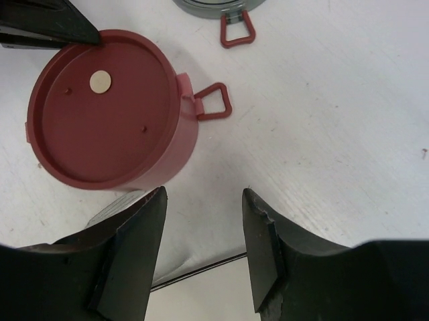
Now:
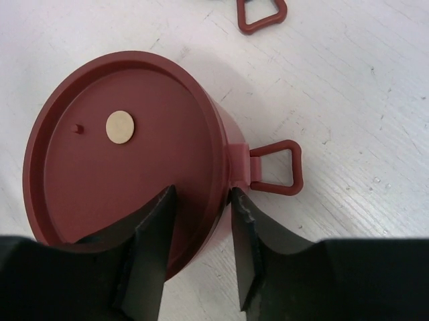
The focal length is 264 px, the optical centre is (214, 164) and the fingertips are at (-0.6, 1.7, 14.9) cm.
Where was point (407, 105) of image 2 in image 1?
[327, 110]
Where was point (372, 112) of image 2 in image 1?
[304, 112]
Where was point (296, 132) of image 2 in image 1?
[254, 121]
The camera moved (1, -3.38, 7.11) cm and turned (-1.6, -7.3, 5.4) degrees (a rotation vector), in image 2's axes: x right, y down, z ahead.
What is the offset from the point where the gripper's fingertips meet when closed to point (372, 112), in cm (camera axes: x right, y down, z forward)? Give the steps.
Match in image 1: (304, 112)
Lens distortion: small
Corrected for the turn = (304, 112) rotated by (1.6, 7.3, -5.4) degrees = (338, 91)
Parallax in x = 338 - 372 = -34 px
Pixels from centre = 338 - 214 = 124 px
Depth = (focal length * move right - pixels from centre * move ahead) / parallax = (264 * 1 - 124 * 7.11) / (-34) = (264 - 881.64) / (-34) = -617.64 / (-34) = 18.2 cm
Right of the camera = (x - centre x) * depth / focal length = (372 - 214) * 18.2 / 264 = 10.9 cm
Down from the camera = (y - centre y) * depth / focal length = (112 - 164) * 18.2 / 264 = -3.6 cm
Offset = (right, down, depth) - fingertips = (10.9, -3.6, 18.2) - (-0.6, 1.7, 14.9) = (11.5, -5.3, 3.3) cm
Would closing now pinch that exact spot? no
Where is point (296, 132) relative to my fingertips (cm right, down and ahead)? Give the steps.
Match in image 1: (254, 121)
Lens distortion: small
Corrected for the turn = (254, 121) rotated by (1.6, 7.3, -5.4) degrees = (285, 107)
Parallax in y = 107 - 132 = -25 px
Pixels from centre = 107 - 164 = -57 px
Depth = (focal length * move down - pixels from centre * move ahead) / parallax = (264 * (-3.38) - (-57) * 7.11) / (-25) = (-892.32 - (-405.27)) / (-25) = -487.05 / (-25) = 19.5 cm
Right of the camera = (x - centre x) * depth / focal length = (296 - 214) * 19.5 / 264 = 6.1 cm
Down from the camera = (y - centre y) * depth / focal length = (132 - 164) * 19.5 / 264 = -2.4 cm
Offset = (right, down, depth) - fingertips = (6.1, -2.4, 19.5) - (-0.6, 1.7, 14.9) = (6.7, -4.1, 4.6) cm
Would closing now pinch that exact spot? no
